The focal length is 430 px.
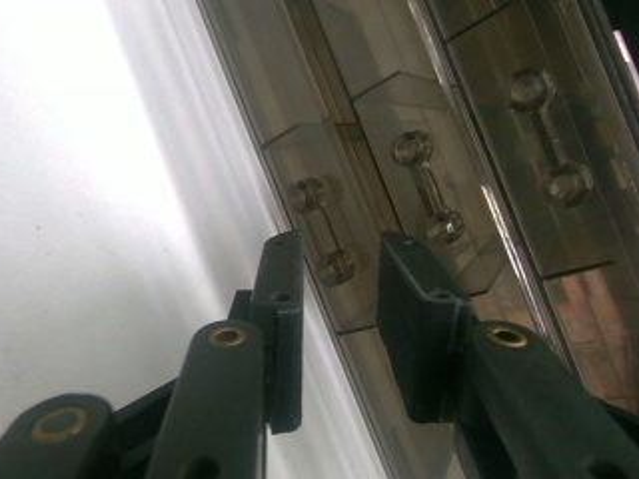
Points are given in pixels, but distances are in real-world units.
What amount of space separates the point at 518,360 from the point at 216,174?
0.105 meters

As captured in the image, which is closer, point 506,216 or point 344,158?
point 506,216

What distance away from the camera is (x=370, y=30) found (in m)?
0.133

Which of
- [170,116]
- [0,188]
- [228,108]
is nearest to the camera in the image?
[0,188]

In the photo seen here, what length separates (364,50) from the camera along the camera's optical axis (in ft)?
0.444

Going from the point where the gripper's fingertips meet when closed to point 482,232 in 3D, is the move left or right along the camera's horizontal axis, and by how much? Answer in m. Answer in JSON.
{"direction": "right", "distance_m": 0.045}

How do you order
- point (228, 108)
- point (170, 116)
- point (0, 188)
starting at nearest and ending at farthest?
point (0, 188) → point (170, 116) → point (228, 108)

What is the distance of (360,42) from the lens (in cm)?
13.6

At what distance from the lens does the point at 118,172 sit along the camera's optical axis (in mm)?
110

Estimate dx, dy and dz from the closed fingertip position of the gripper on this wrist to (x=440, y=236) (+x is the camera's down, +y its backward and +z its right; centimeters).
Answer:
(-0.9, -1.9, 3.3)

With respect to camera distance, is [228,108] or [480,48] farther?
[228,108]

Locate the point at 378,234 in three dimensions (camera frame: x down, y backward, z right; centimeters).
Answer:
(-0.2, -14.4, 1.9)

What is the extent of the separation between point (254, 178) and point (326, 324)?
0.058 meters

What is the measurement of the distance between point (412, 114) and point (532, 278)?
0.058 metres

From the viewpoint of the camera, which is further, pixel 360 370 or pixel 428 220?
pixel 360 370

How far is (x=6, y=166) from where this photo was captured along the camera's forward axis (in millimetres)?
89

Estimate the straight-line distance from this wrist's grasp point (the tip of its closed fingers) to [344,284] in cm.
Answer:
4.3

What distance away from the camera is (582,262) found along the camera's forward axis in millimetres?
118

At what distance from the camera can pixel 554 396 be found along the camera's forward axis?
0.179 feet

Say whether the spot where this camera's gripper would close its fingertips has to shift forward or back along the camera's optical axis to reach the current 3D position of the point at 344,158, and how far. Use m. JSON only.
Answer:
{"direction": "forward", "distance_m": 0.033}

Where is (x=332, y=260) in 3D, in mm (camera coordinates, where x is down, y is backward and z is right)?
(7, -156, 4)

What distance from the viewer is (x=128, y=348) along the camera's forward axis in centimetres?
9.8

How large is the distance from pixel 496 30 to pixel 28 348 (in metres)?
0.133

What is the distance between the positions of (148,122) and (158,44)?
0.102 ft

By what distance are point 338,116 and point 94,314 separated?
9.5 centimetres

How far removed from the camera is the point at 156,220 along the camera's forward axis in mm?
115

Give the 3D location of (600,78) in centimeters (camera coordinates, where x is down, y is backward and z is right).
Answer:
(-3.8, -10.7, 6.7)
